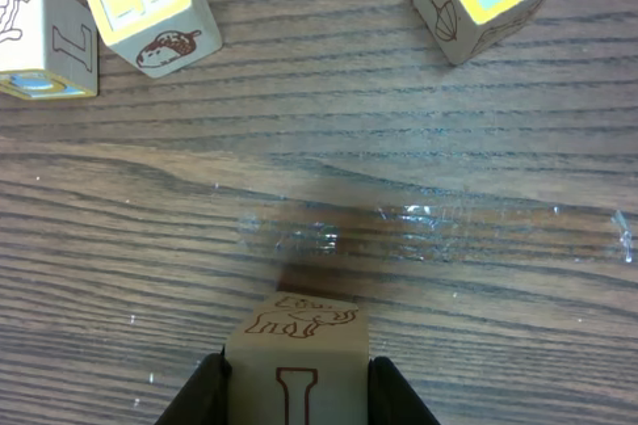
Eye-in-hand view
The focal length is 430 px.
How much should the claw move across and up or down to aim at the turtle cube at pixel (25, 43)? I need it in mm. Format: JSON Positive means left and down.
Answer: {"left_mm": 89, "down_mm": -68}
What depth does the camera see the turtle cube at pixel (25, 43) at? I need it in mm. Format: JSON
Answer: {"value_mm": 131}
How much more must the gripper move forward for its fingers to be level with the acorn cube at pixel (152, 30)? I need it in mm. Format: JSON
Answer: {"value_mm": 69}
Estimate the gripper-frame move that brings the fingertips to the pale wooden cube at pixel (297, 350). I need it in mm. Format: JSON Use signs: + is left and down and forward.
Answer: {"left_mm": 3, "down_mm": -13, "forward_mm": -6}
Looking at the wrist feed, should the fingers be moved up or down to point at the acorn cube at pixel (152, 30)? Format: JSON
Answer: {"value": "up"}
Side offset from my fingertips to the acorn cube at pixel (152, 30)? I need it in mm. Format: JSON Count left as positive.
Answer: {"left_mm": 49}
